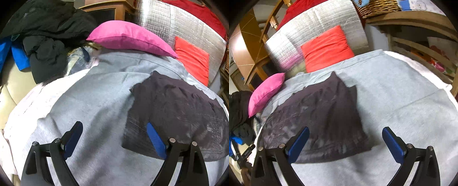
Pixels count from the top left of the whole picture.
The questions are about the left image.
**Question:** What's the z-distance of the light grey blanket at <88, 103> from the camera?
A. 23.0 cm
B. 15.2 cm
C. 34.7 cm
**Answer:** A. 23.0 cm

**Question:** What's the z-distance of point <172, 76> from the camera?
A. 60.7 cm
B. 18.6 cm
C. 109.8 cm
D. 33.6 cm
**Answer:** D. 33.6 cm

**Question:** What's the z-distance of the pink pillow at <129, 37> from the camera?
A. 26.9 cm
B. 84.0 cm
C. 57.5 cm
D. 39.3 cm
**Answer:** A. 26.9 cm

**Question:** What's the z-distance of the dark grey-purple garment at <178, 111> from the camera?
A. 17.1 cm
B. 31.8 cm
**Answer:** A. 17.1 cm

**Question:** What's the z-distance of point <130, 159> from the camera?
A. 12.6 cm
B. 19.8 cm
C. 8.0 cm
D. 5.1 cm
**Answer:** A. 12.6 cm

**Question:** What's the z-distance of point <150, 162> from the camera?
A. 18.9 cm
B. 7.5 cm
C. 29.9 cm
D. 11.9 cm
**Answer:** D. 11.9 cm

